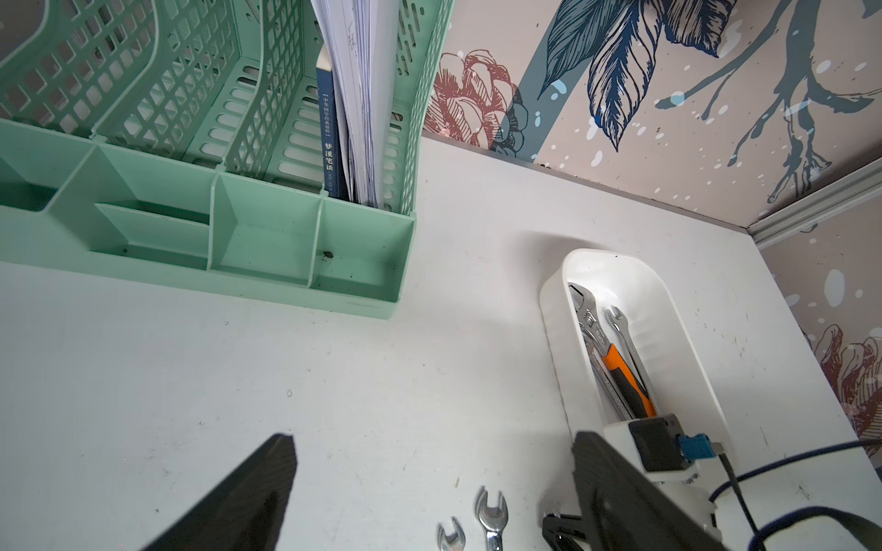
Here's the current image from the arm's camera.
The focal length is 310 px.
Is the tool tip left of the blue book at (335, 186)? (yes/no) No.
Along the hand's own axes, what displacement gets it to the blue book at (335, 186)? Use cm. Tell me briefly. You'd move 8.8 centimetres left, 2.6 centimetres up and 21.1 centimetres forward.
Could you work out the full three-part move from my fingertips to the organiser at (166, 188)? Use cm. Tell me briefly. I'd say 23.0 centimetres left, 2.6 centimetres up and 20.4 centimetres forward.
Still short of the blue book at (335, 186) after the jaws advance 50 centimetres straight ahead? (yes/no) No.
